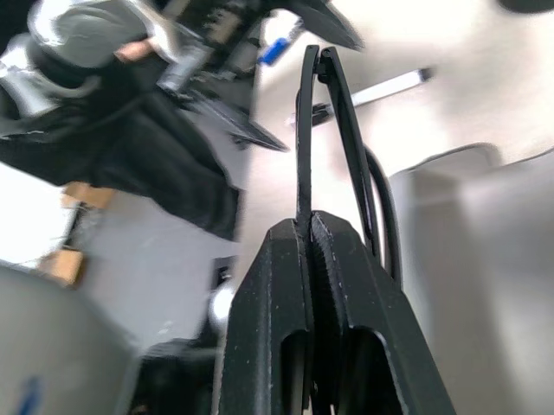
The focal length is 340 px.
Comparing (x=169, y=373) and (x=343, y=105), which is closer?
(x=343, y=105)

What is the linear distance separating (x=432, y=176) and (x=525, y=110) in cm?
5.9

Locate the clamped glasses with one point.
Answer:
(334,146)

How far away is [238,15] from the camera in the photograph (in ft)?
0.701

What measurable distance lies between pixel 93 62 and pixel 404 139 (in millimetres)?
249

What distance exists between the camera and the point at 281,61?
36.3 centimetres

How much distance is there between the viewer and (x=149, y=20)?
21.6 centimetres

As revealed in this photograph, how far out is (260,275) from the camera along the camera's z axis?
0.224ft

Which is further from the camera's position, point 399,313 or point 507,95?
point 507,95

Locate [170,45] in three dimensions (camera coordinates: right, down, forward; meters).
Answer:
(-0.065, -0.102, 0.214)

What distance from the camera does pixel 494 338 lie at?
0.146 m

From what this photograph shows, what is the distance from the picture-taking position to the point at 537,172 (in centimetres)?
16.1

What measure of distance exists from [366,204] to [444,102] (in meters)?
0.153

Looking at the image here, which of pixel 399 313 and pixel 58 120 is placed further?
pixel 58 120

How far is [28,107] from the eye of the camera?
0.922 ft

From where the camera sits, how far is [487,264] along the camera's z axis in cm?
15.8

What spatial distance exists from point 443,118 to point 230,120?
0.130 meters

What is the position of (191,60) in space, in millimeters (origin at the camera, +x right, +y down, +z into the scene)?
(-52, -92, 213)
